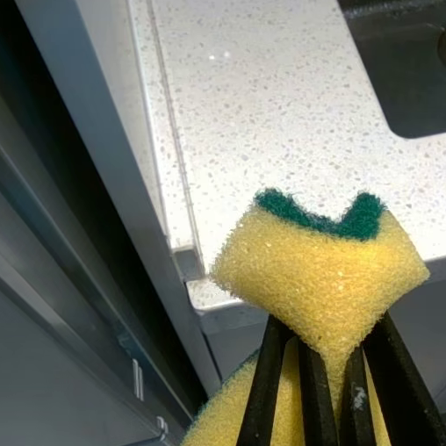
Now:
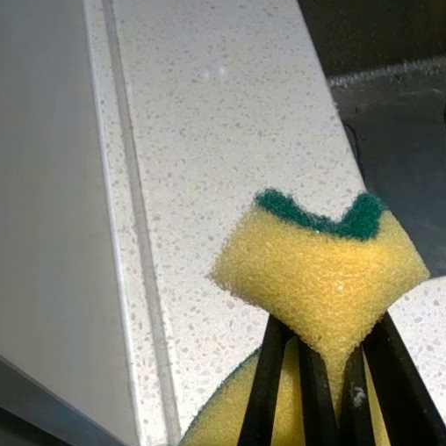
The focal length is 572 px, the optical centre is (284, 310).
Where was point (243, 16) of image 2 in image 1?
out of view
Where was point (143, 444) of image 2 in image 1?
[173, 243]
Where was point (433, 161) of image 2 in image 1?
[426, 86]
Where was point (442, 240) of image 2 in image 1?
hidden
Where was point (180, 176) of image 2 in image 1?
[198, 57]
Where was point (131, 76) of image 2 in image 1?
out of view
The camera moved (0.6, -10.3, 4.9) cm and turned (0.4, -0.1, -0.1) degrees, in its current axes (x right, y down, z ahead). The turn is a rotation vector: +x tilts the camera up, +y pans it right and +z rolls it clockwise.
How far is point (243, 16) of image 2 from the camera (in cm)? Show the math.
In image 1: out of view, so can't triangulate
Estimated depth ≈ 46.2 cm
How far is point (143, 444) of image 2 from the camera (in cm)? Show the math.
In image 1: (173, 243)
Lens distortion: small
Without the rotation = (173, 243) rotated by (-0.4, 0.1, 0.1) degrees = (174, 247)
Shift in y = 247 - 444 = -197 px
Pixels from centre = 247 - 310 = -63 px
Depth = (focal length * move down - pixels from centre * move ahead) / shift = (572 * (-10.3) - (-63) * 4.9) / (-197) = (-5891.6 - (-308.7)) / (-197) = -5582.9 / (-197) = 28.3 cm
